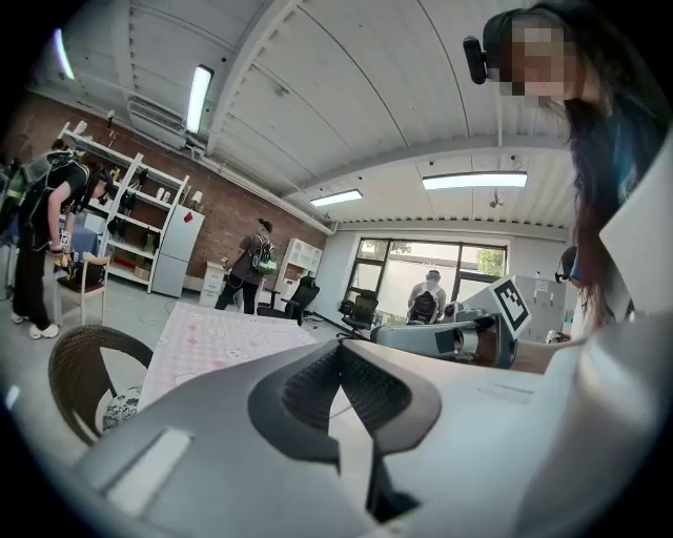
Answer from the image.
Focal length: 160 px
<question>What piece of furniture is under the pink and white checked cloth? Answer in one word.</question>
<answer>Table</answer>
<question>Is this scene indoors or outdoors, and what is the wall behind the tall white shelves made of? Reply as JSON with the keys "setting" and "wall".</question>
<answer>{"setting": "indoors", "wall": "brick"}</answer>
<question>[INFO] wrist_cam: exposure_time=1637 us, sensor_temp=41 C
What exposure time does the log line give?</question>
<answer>1637 us</answer>
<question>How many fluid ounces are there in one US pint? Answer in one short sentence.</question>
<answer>There are 16 US fluid ounces in one US pint.</answer>
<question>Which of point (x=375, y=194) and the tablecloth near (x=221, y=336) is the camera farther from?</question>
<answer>point (x=375, y=194)</answer>
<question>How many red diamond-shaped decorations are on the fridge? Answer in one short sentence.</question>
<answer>There is one red diamond-shaped decoration on the fridge.</answer>
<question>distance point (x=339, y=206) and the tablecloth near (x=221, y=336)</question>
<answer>approx. 3.55 meters</answer>
